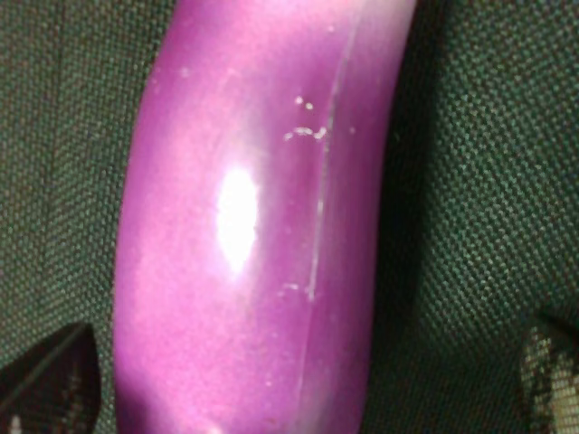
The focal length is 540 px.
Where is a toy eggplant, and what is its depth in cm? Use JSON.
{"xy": [248, 226], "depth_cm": 7.9}
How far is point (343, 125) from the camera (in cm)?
8.1
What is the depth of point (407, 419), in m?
0.14
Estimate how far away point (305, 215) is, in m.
0.08
